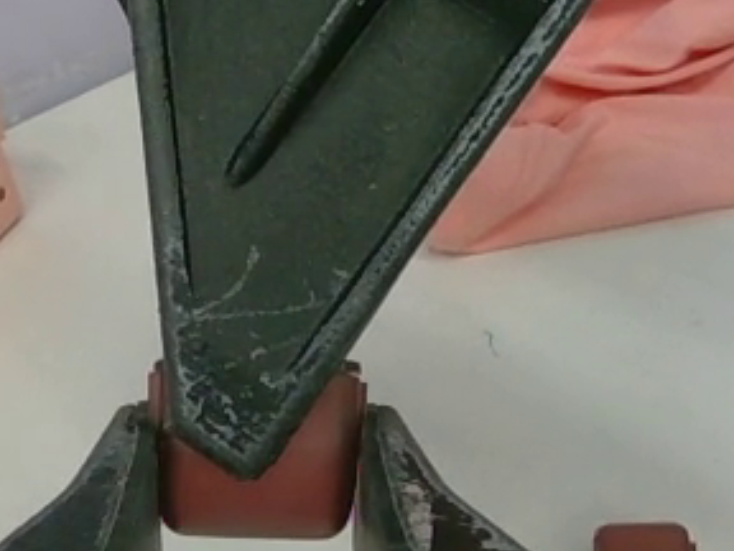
(1) So how far is the surface at column 217, row 427 from the surface at column 653, row 144?
Solution: About 0.409 m.
(2) What's the depth of the surface at column 363, row 139 in this frame?
Solution: About 0.125 m.
(3) Give me the range from the camera to the surface at column 663, row 133.
Solution: About 0.493 m.
(4) I need the depth offset of the surface at column 694, row 77 relative to the surface at column 732, row 424, please.
Solution: About 0.151 m.
(5) Tell me: the surface at column 235, row 136 or the surface at column 653, row 144, which is nearer the camera?
Solution: The surface at column 235, row 136.
(6) Tell me the distance between the camera and the surface at column 217, row 427.
Solution: About 0.118 m.
(7) Estimate, in the real 3D scene, the distance from the surface at column 732, row 424 to the surface at column 663, row 133.
Solution: About 0.173 m.
